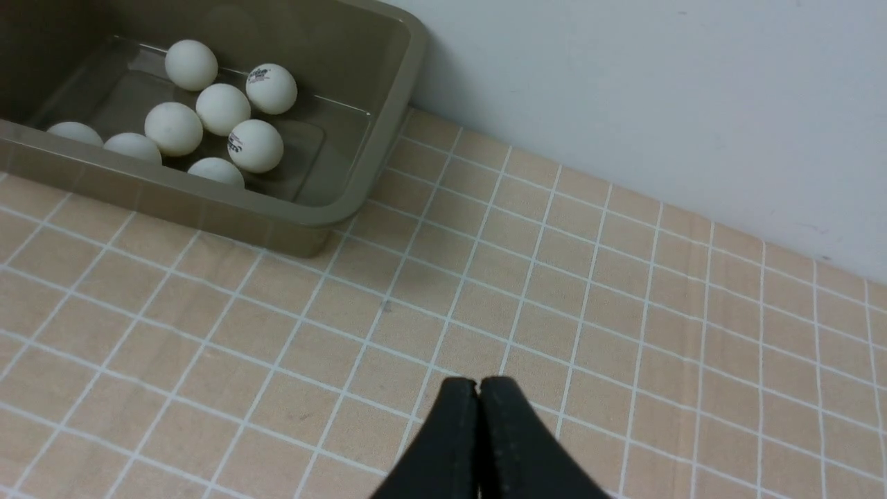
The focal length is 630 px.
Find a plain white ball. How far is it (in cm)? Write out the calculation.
Position in the image: (192, 64)
Edge pixels: (180, 87), (202, 43)
Span in pixels = √((202 - 180)² + (87 - 43)²) = 49 px
True span ≈ 3.9 cm
Distance = focal length · true span / span in pixels = 630 · 3.9 / 49 = 50.1 cm
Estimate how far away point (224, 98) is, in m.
0.48
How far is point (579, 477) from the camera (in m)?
0.08
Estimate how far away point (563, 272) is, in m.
0.50
